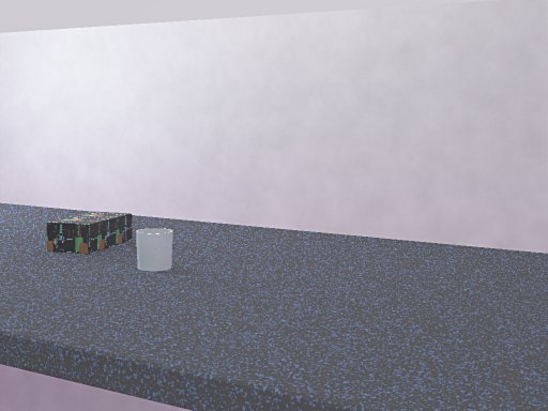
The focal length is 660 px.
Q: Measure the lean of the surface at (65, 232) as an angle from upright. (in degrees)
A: 0 deg
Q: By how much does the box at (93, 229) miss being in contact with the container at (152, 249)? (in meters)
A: 0.108 meters
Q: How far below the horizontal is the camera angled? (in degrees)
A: 6 deg
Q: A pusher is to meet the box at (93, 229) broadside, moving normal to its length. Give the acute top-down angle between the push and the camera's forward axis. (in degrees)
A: 76 deg
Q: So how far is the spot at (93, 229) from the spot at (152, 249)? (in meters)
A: 0.152 meters
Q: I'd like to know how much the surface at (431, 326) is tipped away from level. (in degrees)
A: 0 deg
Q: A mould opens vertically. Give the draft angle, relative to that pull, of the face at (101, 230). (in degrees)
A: 0 deg
